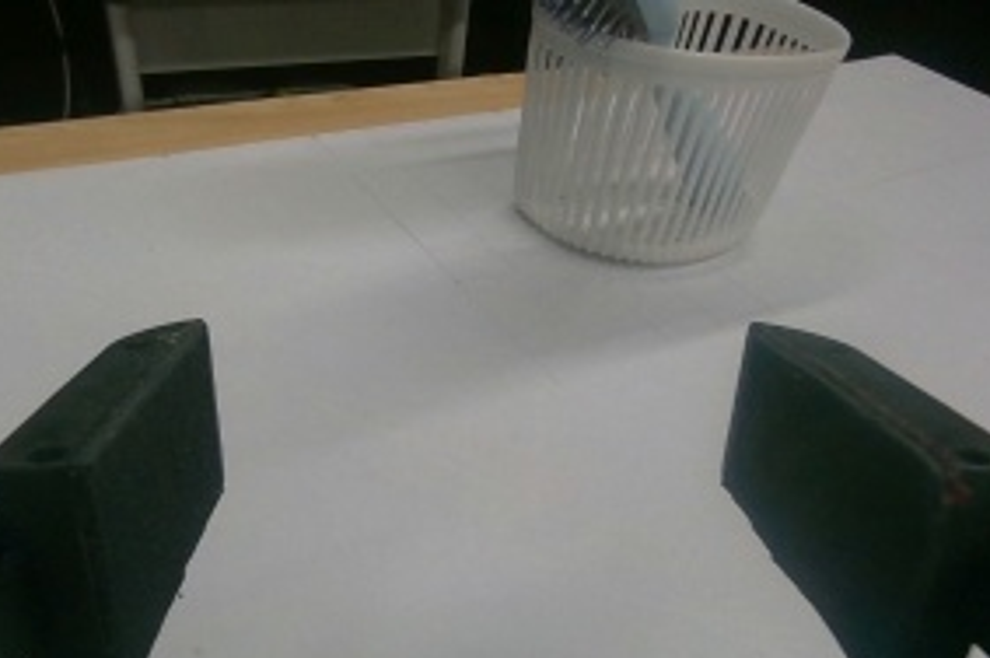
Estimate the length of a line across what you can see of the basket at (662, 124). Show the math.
True size ≈ 11.9 cm
Opposite edges: (522, 131), (802, 131)
Size in the image = 802 − 522 = 280 px
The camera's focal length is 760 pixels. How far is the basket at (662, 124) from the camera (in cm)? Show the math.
Depth = focal length × true size / size in the image = 760 × 11.9 / 280 = 32.3 cm
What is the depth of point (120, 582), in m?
0.078
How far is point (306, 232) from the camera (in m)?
0.338
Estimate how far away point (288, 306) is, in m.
0.298
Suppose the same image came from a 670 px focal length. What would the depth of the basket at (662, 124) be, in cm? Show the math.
Depth = focal length × true size / size in the image = 670 × 11.9 / 280 = 28.5 cm
